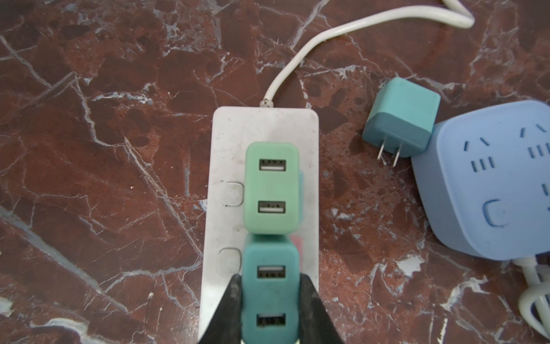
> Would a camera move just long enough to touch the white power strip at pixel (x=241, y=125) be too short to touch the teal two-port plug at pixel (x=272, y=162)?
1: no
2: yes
1: no
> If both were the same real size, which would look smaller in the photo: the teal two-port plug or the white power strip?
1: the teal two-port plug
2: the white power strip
2: the white power strip
